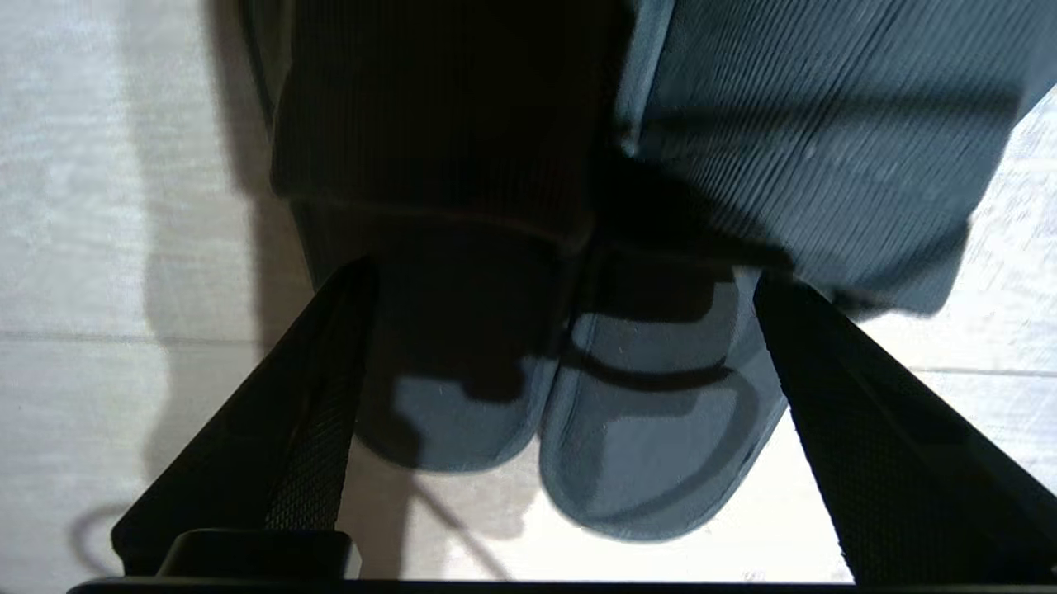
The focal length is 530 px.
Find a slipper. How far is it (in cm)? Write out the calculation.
Location: (665, 405)
Opposite edges: (561, 366), (772, 430)
Span in pixels = sqrt((772 - 561)**2 + (430 - 366)**2) = 220 px
Actual span ~ 7.7 cm
Distance from the camera = focal length * actual span / span in pixels = 530 * 7.7 / 220 = 18.6 cm
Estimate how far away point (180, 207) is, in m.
0.157
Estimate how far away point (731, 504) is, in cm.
23.5
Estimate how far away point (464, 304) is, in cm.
16.0
